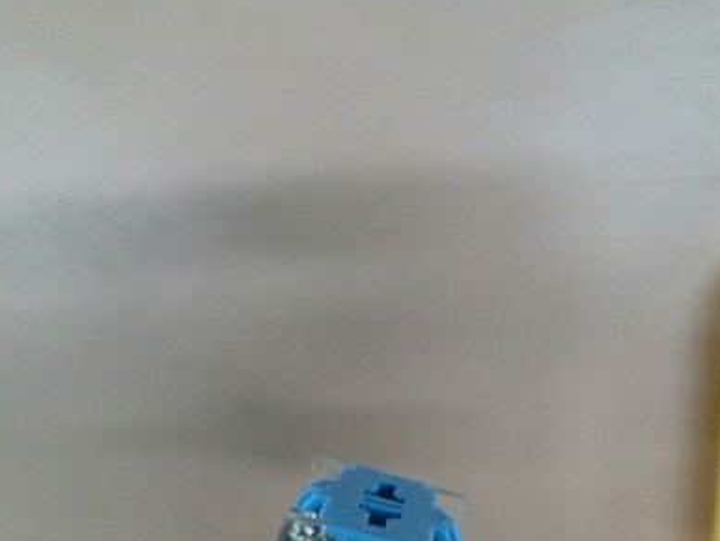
Point <610, 269> sits deeper in the scene than point <401, 519>, by 0.147 m.
The camera sees point <540, 83> at a depth of 0.274 m.
The camera sees point <370, 472> at a depth of 0.148 m.
Point <142, 444> appears at a camera distance of 0.331 m.
The distance from the camera to point <704, 280> is 0.270 m.
The camera sees point <332, 28> at a depth of 0.288 m.
